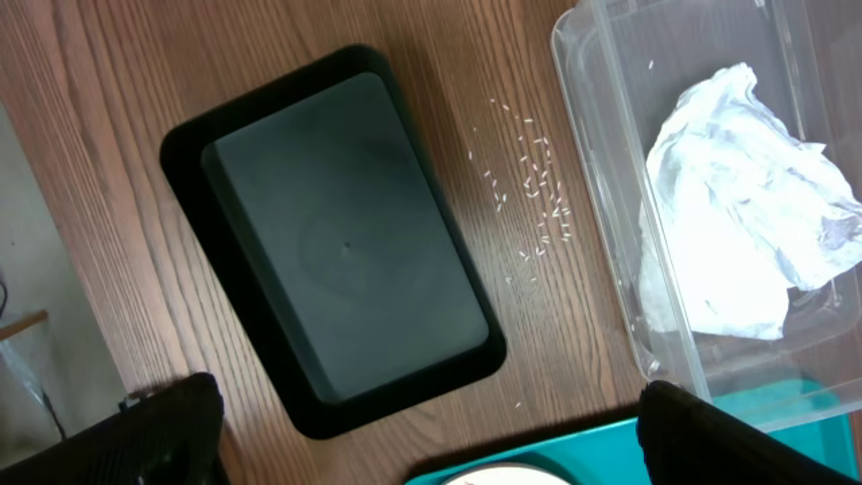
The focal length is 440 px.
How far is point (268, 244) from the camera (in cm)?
37.5
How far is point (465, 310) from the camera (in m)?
0.379
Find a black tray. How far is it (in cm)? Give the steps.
Location: (298, 169)
Opposite edges: (262, 87), (407, 406)
Apparent size = sqrt((407 - 262)^2 + (406 - 87)^2) = 350 px
True size: about 28.6 cm
Distance = focal length * true size / apparent size = 440 * 28.6 / 350 = 36.0 cm
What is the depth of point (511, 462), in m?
0.384
